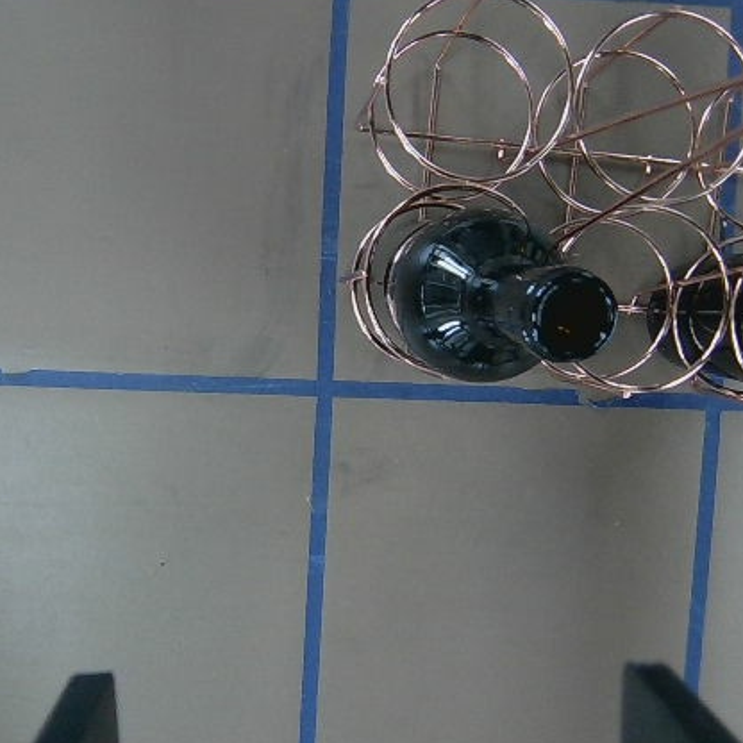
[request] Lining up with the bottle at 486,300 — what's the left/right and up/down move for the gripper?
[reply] 54mm to the right, 71mm up
